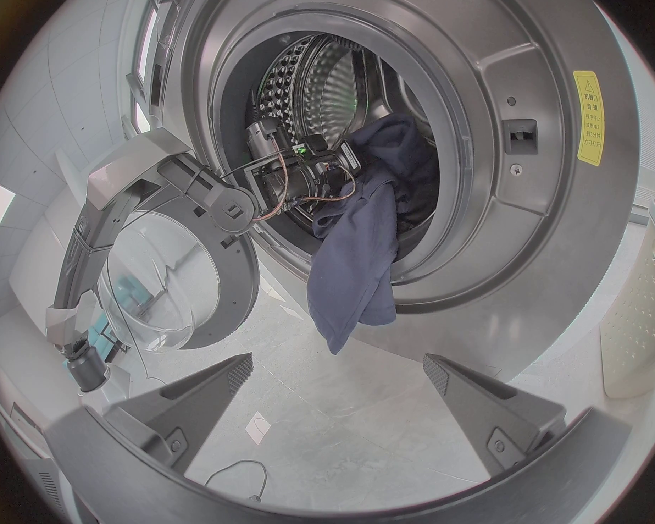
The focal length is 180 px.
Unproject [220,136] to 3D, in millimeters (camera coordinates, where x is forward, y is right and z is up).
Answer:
(195, -144, 167)

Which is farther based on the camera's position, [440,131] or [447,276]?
[447,276]

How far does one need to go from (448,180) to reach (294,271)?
32.8 centimetres

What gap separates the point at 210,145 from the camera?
0.757ft

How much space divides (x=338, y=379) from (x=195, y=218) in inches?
20.10

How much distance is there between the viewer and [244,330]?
79.5 cm

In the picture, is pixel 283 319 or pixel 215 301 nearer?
pixel 215 301

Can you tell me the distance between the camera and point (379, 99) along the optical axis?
279 mm

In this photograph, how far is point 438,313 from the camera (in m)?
0.209

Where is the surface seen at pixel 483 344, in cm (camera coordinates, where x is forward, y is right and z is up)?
(19.8, 22.3, -12.0)

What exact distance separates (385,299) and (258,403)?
57.7 centimetres

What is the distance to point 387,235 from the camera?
0.712ft

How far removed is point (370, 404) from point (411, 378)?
119 mm

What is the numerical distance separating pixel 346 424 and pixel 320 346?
9.83 inches

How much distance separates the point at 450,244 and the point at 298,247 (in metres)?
0.241

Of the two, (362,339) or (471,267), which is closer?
(471,267)

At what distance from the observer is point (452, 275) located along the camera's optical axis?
0.162 meters

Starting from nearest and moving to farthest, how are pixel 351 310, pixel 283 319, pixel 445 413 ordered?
pixel 351 310 → pixel 445 413 → pixel 283 319

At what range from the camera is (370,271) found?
0.212 m

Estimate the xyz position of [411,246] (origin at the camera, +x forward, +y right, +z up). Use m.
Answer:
(0.205, 0.100, 0.019)

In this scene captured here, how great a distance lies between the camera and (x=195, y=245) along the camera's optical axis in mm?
299

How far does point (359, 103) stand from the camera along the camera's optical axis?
30.8 centimetres

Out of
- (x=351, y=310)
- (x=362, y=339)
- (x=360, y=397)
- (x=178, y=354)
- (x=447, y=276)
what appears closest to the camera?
(x=447, y=276)
